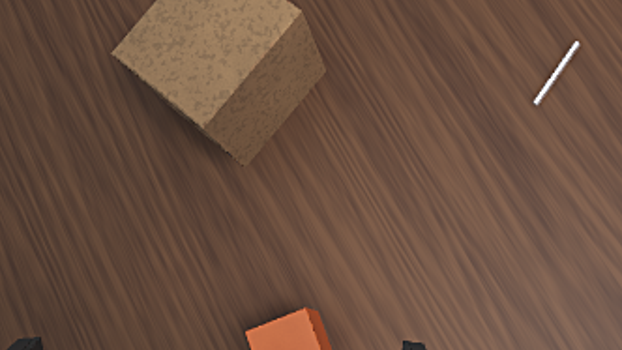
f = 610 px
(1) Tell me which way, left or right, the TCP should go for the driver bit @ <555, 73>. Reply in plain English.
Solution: For alignment with the driver bit @ <555, 73>, the direction of travel is right.
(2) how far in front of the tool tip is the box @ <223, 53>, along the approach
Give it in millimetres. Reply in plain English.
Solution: Moving straight along its axis, the tool tip reaches the level of the box @ <223, 53> after 113 mm.
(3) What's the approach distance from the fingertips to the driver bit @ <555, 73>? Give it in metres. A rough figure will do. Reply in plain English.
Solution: Along where the gripper points, the separation between its tips and the driver bit @ <555, 73> is 0.14 m.
